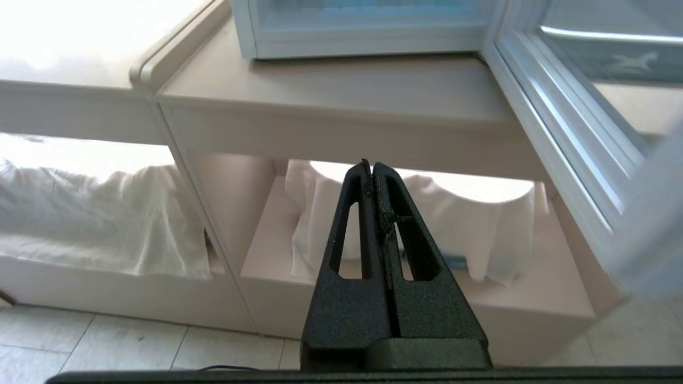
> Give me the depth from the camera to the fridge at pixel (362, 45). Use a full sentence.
The fridge at pixel (362, 45) lies at roughly 48.7 cm from the camera.
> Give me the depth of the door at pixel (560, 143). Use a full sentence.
The door at pixel (560, 143) lies at roughly 31.2 cm from the camera.
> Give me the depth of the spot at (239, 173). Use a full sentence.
The spot at (239, 173) lies at roughly 75.8 cm from the camera.
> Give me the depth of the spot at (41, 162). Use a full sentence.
The spot at (41, 162) lies at roughly 82.4 cm from the camera.
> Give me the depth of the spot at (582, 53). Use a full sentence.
The spot at (582, 53) lies at roughly 47.2 cm from the camera.
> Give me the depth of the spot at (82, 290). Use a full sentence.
The spot at (82, 290) lies at roughly 100.2 cm from the camera.
